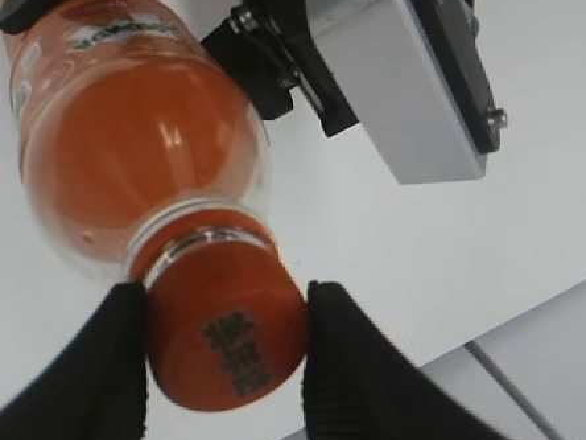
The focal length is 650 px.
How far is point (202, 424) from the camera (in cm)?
47.1
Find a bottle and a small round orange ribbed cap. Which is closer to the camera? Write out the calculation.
Bottle: pixel (143, 153), depth ≈ 13.8 cm
Small round orange ribbed cap: pixel (227, 328), depth ≈ 10.5 cm
Comparison: 10.5 < 13.8
Closer: small round orange ribbed cap
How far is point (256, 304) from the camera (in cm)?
10.5
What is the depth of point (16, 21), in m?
0.216
